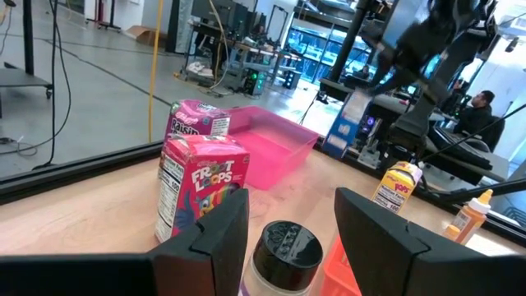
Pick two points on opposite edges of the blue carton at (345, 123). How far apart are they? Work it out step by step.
Physical span: about 4.1 cm
Opposite edges: (336, 118), (357, 129)
Apparent span = sqrt((357 - 336)^2 + (129 - 118)^2) = 24 px
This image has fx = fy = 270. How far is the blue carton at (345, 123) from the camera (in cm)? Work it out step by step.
Distance from the camera = focal length * physical span / apparent span = 270 * 4.1 / 24 = 46.1 cm
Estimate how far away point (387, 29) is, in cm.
99.4
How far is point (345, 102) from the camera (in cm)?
47.3
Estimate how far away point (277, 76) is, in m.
4.841
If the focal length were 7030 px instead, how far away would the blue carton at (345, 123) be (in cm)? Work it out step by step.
Distance from the camera = focal length * physical span / apparent span = 7030 * 4.1 / 24 = 1201.0 cm
